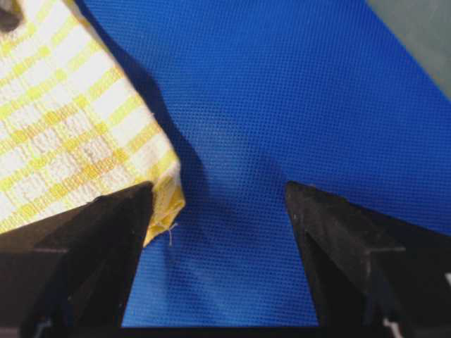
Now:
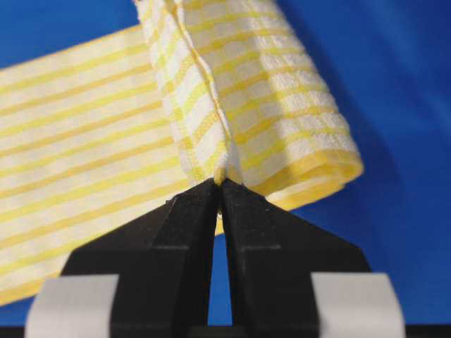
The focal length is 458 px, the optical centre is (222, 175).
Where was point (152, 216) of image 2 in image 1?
on the gripper
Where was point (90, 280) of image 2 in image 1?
out of view
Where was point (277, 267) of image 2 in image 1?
on the gripper
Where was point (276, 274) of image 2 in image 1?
on the gripper
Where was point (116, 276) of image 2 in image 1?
out of view
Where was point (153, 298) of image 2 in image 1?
on the gripper
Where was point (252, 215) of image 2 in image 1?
on the gripper
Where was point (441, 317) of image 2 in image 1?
out of view
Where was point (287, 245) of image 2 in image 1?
on the gripper
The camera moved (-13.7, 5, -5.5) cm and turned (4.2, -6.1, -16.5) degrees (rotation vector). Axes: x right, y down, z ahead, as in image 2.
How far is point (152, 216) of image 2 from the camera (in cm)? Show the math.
In image 1: it moves with the camera, so can't triangulate
Estimated depth ≈ 10.8 cm
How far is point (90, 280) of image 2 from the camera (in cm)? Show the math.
In image 1: out of view, so can't triangulate
Estimated depth ≈ 7.5 cm
